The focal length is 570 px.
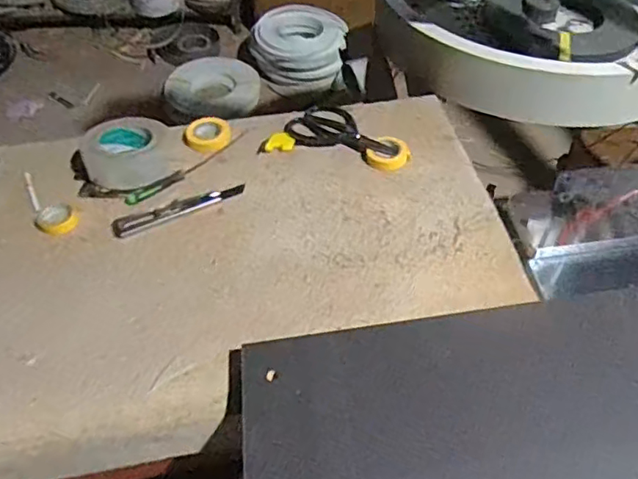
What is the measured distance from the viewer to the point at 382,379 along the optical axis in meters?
0.599

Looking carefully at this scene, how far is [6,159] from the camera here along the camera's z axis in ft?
2.931

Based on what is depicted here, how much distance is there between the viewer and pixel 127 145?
0.872 m

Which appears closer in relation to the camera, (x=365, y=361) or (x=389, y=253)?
(x=365, y=361)

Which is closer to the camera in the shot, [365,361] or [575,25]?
[365,361]

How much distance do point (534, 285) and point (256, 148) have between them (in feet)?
1.499

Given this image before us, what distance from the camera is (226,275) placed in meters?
0.749

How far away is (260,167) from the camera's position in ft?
2.864

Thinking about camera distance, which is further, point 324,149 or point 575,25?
point 575,25

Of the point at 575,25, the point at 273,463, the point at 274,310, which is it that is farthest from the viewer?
the point at 575,25

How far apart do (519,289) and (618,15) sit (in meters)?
0.696

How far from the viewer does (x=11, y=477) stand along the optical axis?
647mm

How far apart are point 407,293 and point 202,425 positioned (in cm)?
28.6

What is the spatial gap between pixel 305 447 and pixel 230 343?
16.7 centimetres

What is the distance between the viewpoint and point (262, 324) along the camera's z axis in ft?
2.294

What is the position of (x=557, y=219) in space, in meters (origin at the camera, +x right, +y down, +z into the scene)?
(0.481, -0.041, 1.127)

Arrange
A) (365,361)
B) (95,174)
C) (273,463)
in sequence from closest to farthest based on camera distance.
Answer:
(273,463) < (365,361) < (95,174)

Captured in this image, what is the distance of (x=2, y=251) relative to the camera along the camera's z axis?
0.788m

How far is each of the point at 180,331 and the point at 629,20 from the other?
100.6 centimetres

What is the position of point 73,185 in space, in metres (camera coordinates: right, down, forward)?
(-0.349, -0.077, 0.845)

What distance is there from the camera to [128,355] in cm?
68.3

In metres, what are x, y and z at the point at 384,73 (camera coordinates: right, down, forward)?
(0.134, -0.341, 1.171)

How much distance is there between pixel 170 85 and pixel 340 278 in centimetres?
196.3
